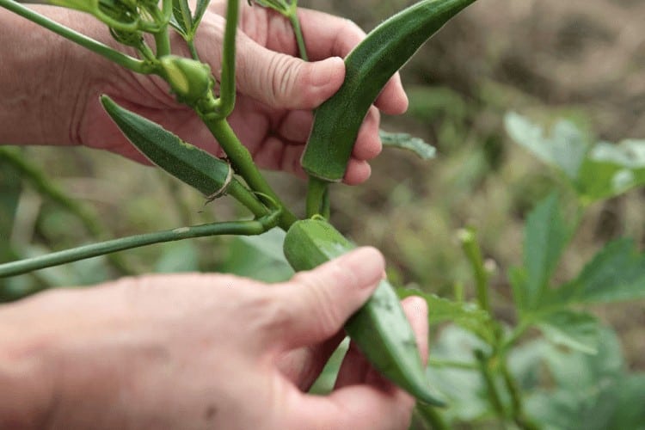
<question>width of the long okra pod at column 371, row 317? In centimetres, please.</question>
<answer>~2.4 cm</answer>
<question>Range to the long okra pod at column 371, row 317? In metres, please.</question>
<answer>~0.415 m</answer>
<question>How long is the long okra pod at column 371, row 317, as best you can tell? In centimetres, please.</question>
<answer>~9.2 cm</answer>
